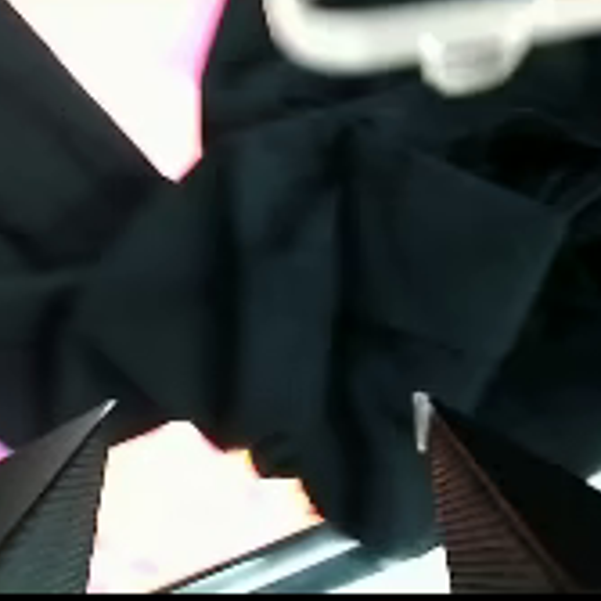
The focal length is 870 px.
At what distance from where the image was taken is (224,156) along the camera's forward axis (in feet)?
1.108

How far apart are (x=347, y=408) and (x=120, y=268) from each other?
108 millimetres

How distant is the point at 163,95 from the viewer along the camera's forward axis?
0.334 meters

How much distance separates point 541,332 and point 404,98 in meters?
0.118

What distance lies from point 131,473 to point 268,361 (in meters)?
0.069

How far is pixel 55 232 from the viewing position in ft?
1.046

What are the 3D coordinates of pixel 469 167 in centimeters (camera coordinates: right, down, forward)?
(7.2, -5.7, 37.3)

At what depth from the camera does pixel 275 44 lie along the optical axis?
1.134 ft

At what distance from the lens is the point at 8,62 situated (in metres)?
0.312

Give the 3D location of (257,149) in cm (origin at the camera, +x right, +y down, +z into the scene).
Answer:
(-1.7, -5.9, 34.0)

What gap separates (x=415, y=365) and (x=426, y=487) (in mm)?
50

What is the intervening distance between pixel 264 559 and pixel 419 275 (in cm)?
13.0

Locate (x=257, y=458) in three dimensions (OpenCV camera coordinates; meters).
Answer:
(-0.017, 0.064, 0.347)

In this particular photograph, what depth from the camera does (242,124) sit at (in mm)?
341

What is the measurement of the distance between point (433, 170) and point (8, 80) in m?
0.164

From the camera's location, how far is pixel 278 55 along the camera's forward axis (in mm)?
346

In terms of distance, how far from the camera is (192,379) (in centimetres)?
33.5

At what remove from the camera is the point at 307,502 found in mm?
356
